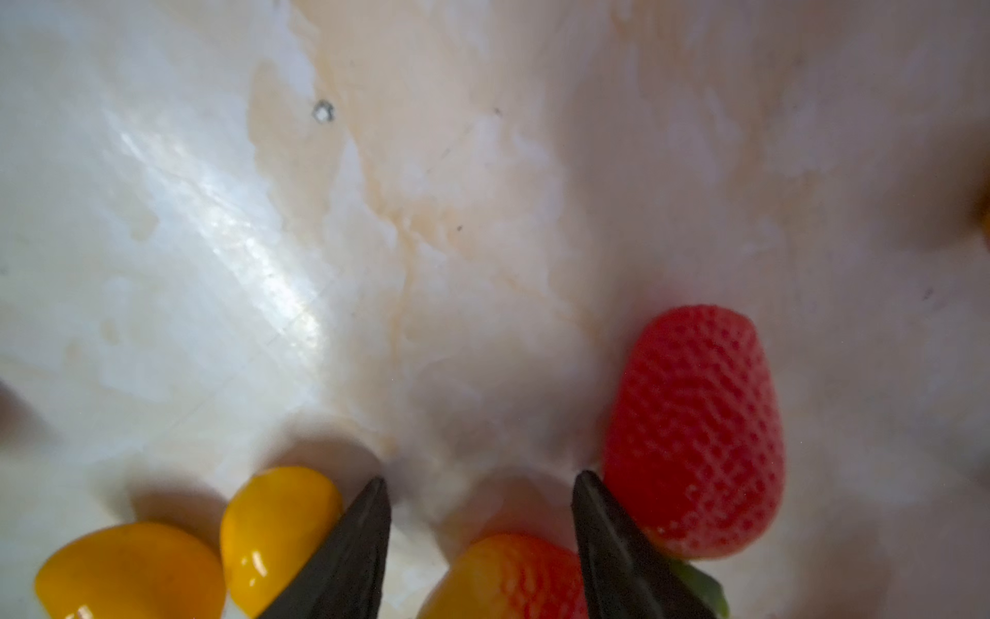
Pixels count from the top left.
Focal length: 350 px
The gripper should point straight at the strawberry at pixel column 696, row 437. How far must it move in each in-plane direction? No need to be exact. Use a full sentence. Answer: To face the strawberry at pixel column 696, row 437 head-on, the hand should translate 4 centimetres to the right and 3 centimetres up.
